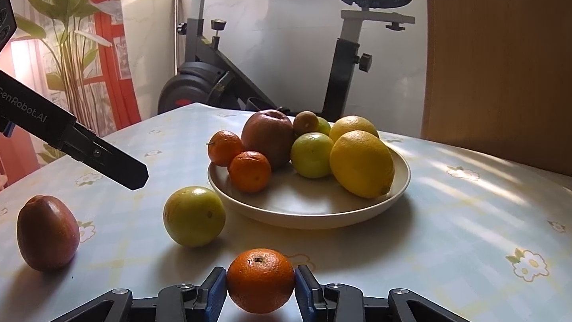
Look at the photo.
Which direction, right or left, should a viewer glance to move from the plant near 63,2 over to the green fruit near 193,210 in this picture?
right
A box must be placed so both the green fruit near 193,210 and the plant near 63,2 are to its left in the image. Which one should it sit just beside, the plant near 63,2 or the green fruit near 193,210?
the green fruit
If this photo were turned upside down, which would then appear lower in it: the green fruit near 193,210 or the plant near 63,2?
the plant
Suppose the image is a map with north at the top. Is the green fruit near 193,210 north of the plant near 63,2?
no
